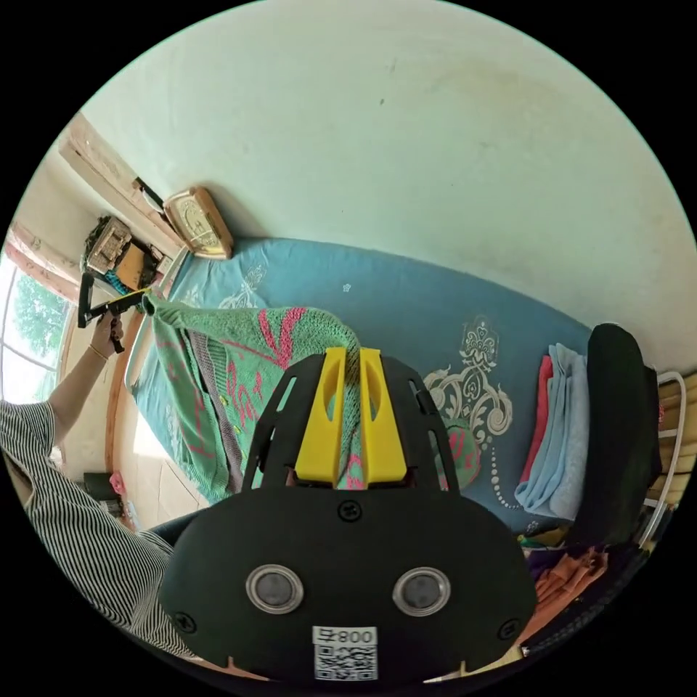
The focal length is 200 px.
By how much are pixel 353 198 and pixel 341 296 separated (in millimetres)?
275

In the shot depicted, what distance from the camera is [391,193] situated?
0.382 meters

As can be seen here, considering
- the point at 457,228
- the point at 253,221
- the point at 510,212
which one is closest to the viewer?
the point at 510,212

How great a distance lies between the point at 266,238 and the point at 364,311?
1.887 ft

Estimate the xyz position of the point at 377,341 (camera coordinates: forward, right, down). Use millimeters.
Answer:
(522, 67, -32)

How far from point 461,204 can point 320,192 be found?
1.187 ft

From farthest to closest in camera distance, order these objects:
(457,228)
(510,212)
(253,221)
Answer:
(253,221) → (457,228) → (510,212)

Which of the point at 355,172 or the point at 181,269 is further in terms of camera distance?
the point at 181,269

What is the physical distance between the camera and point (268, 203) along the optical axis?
0.546 m

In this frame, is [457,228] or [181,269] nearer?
[457,228]

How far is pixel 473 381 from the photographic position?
441mm

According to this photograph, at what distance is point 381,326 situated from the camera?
1.741ft

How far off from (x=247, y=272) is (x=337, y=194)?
18.82 inches

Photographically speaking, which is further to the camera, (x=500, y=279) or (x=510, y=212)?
(x=500, y=279)

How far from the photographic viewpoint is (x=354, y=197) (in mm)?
433

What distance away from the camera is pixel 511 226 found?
305 mm

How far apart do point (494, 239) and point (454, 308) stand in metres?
0.205

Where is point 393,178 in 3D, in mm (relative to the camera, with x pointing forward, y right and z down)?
(341, 90, -380)

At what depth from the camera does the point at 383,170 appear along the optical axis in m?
0.331

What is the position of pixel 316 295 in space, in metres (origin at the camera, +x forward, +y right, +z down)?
(0.604, -0.107, -0.179)

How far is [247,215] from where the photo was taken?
632 mm

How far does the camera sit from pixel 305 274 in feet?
2.089

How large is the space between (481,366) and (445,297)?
8.09 inches
